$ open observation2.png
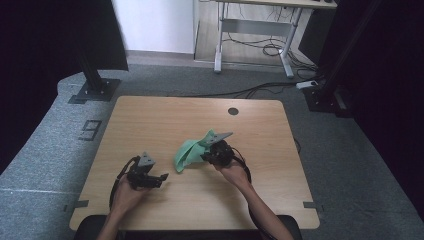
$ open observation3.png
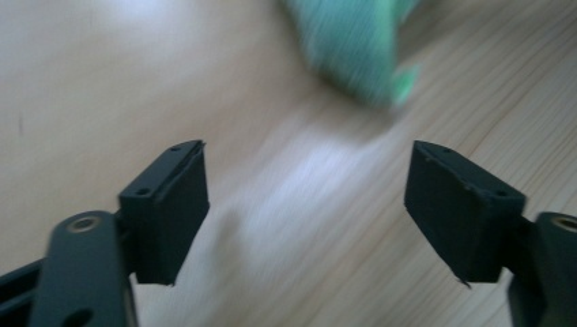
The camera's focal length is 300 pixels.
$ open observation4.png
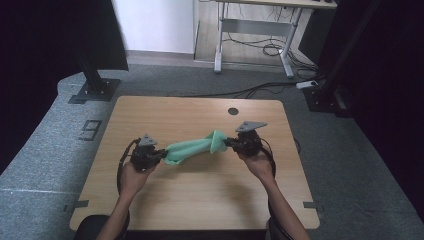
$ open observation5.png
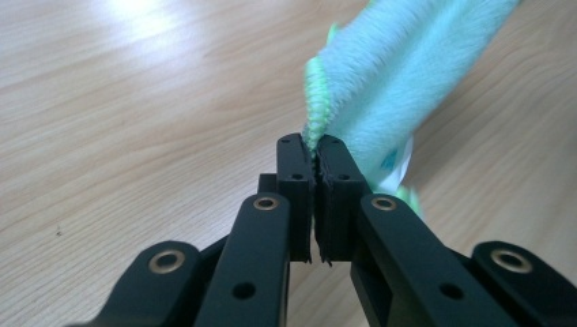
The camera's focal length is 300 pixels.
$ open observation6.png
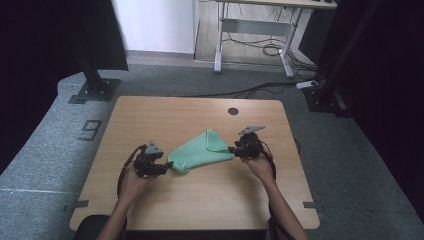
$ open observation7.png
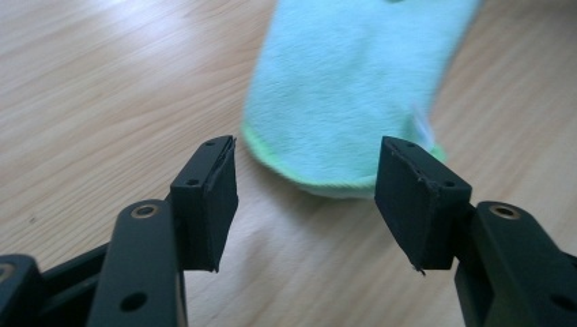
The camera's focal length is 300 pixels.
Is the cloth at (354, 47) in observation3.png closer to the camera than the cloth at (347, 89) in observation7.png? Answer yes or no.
Yes.
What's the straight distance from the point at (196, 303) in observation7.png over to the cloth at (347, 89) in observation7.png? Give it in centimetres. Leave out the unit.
13.5
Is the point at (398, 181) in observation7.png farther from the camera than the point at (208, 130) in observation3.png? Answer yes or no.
No.
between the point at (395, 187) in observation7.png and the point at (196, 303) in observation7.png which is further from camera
point at (196, 303) in observation7.png
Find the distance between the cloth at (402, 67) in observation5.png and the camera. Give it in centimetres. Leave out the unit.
15.3
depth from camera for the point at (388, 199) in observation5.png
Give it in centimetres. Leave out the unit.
7.9
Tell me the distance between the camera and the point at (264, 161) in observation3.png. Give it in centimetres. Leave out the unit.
14.2
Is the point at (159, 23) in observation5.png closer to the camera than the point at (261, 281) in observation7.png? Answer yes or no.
No.
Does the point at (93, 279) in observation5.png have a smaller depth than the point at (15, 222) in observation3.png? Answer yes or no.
No.
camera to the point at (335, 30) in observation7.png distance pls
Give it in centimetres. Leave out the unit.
18.4
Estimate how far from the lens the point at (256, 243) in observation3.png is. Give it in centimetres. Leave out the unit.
12.5
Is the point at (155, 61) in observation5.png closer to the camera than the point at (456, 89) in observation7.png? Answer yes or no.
No.
